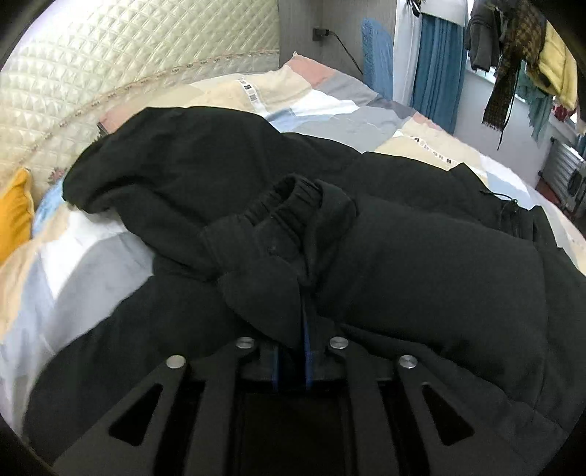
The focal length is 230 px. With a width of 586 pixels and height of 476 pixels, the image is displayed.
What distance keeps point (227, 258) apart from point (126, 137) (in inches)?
8.65

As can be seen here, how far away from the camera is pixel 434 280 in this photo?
0.339ft

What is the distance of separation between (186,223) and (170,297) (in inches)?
2.28

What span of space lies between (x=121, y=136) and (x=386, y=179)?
0.315 metres

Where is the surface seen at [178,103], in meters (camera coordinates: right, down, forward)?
(-0.251, -0.309, 0.390)

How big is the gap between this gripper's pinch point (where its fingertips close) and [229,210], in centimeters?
8.9

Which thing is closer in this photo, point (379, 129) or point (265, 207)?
point (265, 207)

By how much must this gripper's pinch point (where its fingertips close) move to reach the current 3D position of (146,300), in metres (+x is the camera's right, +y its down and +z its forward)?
(-0.106, 0.007, 0.007)

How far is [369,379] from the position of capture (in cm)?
5.6

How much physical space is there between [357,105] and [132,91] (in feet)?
2.236

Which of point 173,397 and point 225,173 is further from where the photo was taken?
point 225,173

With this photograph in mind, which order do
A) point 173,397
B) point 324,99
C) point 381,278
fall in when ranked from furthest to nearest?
1. point 324,99
2. point 381,278
3. point 173,397

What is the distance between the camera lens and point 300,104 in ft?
1.720

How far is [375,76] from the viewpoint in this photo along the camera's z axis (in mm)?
668

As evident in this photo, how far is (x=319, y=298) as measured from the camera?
0.387 feet

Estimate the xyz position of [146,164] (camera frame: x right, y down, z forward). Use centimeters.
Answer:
(-14.1, -7.6, 18.0)

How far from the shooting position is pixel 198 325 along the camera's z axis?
0.121m

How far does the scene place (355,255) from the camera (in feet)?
0.390

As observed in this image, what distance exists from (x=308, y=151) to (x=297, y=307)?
168 mm

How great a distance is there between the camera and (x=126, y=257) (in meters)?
0.177

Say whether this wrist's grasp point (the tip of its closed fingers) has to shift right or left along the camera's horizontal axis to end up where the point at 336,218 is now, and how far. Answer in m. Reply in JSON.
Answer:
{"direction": "right", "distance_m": 0.025}

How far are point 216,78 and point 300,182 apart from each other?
594mm

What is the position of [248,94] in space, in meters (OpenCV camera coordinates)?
(-0.097, -0.343, 0.439)

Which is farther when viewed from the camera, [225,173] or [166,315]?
[225,173]

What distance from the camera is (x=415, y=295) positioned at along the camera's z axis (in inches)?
4.08

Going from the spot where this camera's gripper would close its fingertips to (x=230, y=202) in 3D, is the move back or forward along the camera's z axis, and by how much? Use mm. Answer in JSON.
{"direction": "forward", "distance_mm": 46}

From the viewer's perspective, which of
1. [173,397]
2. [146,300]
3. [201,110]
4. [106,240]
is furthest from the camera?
[201,110]
